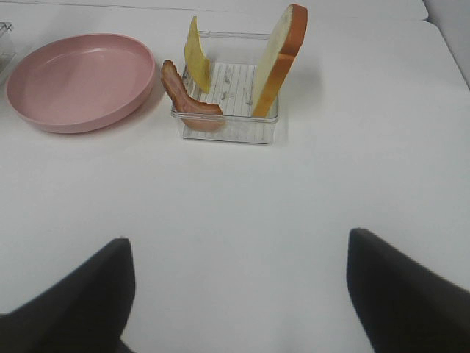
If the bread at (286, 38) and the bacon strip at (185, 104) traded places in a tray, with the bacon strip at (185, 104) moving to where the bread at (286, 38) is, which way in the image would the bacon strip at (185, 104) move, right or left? right
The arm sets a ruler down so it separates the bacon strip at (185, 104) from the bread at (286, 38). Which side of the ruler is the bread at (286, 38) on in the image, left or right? right
